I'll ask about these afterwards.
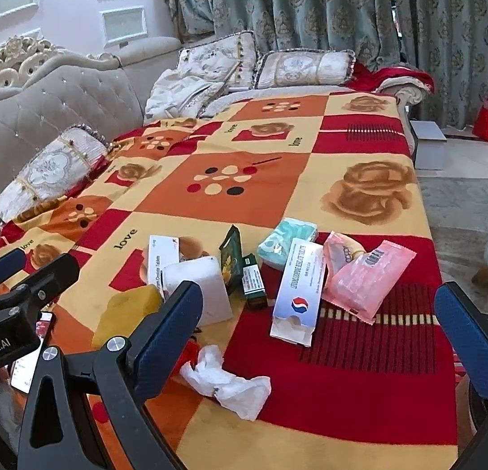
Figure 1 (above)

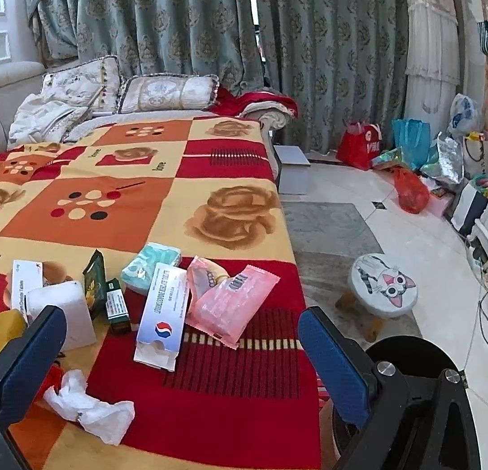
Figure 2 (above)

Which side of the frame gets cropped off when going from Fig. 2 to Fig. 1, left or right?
Right.
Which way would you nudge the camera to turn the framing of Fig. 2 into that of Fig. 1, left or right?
Left.
